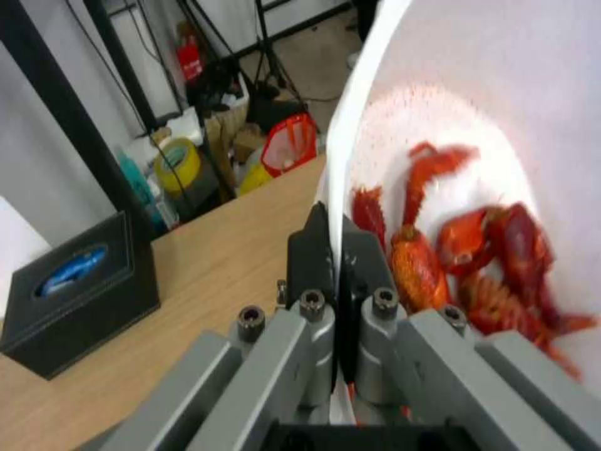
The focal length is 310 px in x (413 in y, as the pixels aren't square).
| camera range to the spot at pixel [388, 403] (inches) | 4 |
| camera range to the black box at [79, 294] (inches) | 19 |
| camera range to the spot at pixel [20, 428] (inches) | 19 |
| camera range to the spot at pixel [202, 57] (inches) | 89 |
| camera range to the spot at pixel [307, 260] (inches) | 4 |
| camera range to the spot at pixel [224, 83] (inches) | 78 |
